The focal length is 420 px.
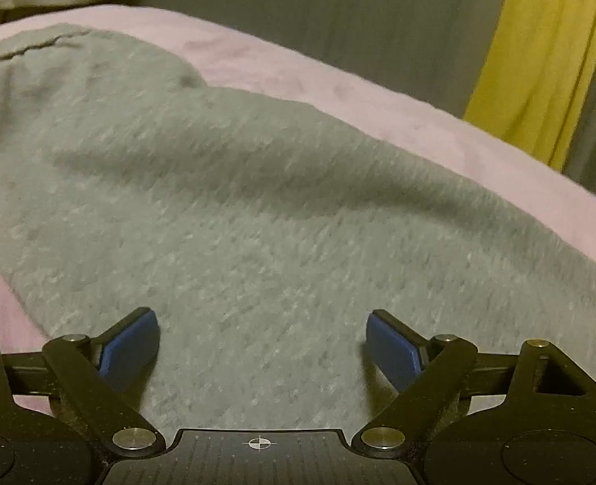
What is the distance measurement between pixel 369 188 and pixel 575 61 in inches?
41.12

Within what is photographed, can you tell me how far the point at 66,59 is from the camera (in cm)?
25.0

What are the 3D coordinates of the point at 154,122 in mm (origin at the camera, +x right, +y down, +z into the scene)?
(-82, -68, 226)

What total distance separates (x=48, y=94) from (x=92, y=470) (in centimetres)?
26.9

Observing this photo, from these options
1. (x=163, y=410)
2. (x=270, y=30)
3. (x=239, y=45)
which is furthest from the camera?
(x=270, y=30)

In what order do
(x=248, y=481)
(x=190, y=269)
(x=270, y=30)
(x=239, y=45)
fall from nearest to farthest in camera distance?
(x=248, y=481) < (x=190, y=269) < (x=239, y=45) < (x=270, y=30)

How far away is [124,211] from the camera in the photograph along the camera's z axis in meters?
0.197

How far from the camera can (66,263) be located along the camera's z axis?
16.3cm

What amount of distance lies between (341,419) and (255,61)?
448 mm

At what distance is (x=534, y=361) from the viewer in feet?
0.278

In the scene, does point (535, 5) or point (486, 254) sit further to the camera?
point (535, 5)

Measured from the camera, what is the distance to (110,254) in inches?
6.91

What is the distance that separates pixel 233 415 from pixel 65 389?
0.268ft

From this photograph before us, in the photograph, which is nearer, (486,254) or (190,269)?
(190,269)

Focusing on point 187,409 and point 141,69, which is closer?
point 187,409

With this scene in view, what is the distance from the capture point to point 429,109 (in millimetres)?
491

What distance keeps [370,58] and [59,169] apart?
3.666 feet

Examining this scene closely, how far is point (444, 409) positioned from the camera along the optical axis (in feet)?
0.252

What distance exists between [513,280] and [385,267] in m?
0.080

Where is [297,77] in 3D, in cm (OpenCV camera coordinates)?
(0.1, -19.5, 47.3)

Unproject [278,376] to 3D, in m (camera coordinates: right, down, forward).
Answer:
(-0.007, 0.053, 0.160)

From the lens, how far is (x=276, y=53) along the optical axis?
530 mm

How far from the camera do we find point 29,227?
0.167 metres
